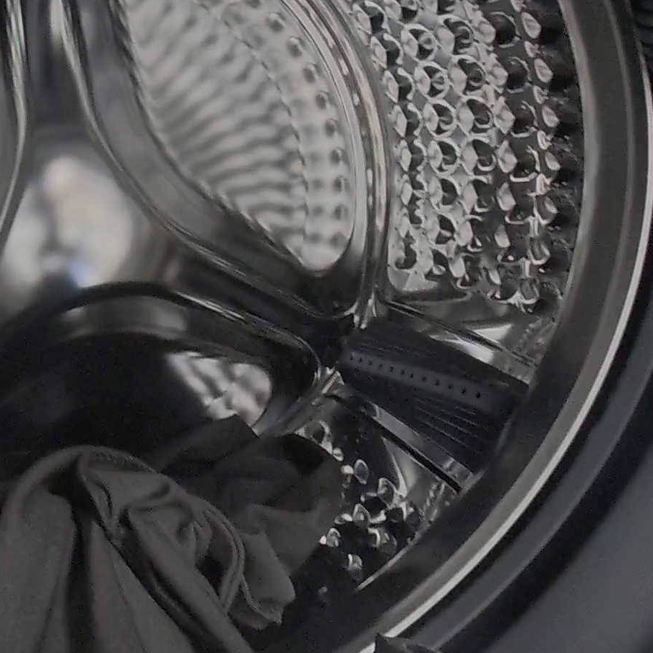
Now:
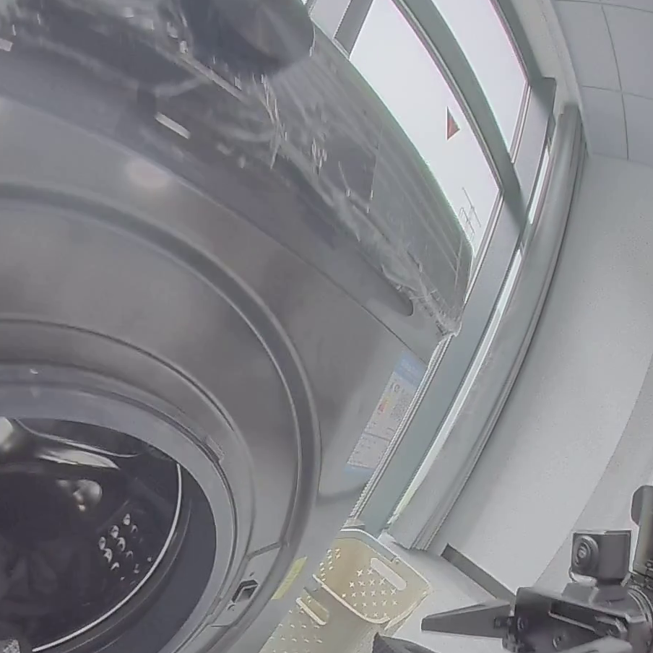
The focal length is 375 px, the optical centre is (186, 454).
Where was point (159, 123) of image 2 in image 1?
out of view
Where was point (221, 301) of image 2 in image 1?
out of view
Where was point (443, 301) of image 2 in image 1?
out of view
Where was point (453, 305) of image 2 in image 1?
out of view
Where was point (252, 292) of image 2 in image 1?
out of view
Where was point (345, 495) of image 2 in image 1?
out of view
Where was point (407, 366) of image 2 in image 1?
out of view
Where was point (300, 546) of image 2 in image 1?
out of view
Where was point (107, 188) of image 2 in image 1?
out of view
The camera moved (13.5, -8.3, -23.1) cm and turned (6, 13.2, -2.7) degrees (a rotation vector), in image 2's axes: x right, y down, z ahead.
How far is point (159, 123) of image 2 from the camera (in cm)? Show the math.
In image 1: out of view, so can't triangulate
Depth by eye ≈ 10.7 cm
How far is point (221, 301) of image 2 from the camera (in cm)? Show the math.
In image 1: out of view, so can't triangulate
Depth by eye ≈ 16.6 cm
